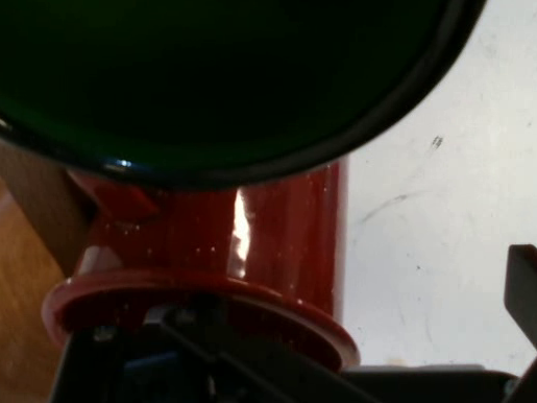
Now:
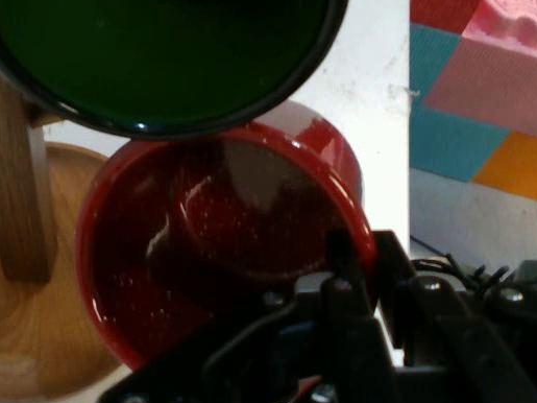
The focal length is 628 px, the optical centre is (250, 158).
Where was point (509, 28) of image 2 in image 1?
out of view
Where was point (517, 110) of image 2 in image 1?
out of view
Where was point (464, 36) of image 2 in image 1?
out of view
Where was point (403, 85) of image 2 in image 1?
out of view
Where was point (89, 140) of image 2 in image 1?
hidden
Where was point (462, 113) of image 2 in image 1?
out of view
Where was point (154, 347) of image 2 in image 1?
out of view
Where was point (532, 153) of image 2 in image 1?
out of view
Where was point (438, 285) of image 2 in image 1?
on the gripper
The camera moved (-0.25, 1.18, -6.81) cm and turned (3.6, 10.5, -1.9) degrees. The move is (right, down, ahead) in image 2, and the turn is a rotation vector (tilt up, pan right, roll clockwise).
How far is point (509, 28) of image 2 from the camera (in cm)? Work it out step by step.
Match in image 1: out of view, so can't triangulate
Depth by eye: about 92.1 cm
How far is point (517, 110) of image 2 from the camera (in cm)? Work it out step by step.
Match in image 1: out of view, so can't triangulate
Depth by eye: about 100.5 cm
